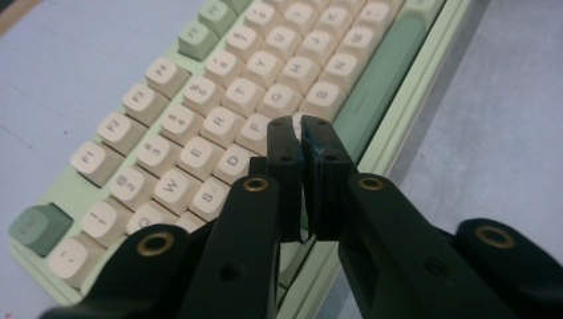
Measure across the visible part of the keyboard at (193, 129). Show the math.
Actual size ≈ 23.3 cm
Opposite edges: (45, 191), (463, 18)
Size in the image = √((463 − 45)² + (191 − 18)²) = 452 px
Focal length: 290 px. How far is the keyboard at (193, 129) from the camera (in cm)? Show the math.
Depth = focal length × actual size / size in the image = 290 × 23.3 / 452 = 14.9 cm
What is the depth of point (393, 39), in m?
0.141
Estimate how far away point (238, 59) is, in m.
0.151
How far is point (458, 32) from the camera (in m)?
0.156
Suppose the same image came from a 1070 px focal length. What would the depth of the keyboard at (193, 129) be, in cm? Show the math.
Depth = focal length × actual size / size in the image = 1070 × 23.3 / 452 = 55.2 cm
